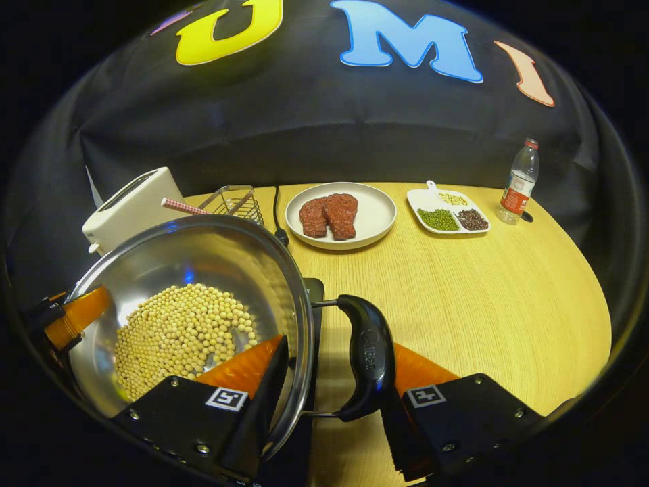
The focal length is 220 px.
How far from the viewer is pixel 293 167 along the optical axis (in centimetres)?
50.4

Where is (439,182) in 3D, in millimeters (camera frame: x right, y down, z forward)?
(307, -185, 498)

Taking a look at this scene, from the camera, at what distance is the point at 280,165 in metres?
0.499

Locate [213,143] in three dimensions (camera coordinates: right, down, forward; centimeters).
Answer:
(-28.3, -29.4, 44.3)

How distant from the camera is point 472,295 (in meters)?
0.261

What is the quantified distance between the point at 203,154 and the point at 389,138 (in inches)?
18.63

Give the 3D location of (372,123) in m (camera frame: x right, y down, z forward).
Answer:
(0.107, -0.304, 0.405)

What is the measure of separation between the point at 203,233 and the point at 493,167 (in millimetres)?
664

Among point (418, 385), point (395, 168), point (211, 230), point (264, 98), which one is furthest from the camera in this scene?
point (395, 168)

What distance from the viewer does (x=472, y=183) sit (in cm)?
47.6

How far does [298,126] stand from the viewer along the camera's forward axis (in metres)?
0.422

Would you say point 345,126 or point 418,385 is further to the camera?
point 345,126

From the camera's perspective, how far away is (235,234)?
0.176 meters

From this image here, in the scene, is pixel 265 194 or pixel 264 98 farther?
pixel 265 194

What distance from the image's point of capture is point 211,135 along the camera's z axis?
1.397 feet

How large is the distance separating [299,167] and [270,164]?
7.4 centimetres

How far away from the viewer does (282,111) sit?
0.383m

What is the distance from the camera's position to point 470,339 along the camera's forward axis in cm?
21.2

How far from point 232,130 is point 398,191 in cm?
43.6

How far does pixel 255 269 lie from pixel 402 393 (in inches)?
6.12

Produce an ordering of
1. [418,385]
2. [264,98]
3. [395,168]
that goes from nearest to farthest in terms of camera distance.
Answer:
[418,385], [264,98], [395,168]

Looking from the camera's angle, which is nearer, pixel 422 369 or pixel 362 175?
pixel 422 369

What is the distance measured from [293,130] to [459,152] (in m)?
0.408
